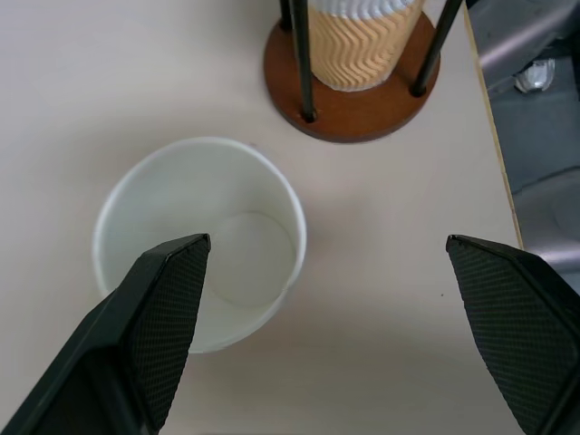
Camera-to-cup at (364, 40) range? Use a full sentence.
The distance from the camera to the cup at (364, 40) comes out to 0.167 m.
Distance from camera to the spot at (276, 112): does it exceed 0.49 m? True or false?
false
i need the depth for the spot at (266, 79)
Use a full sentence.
Seen from the camera, the spot at (266, 79) lies at a depth of 0.227 m.
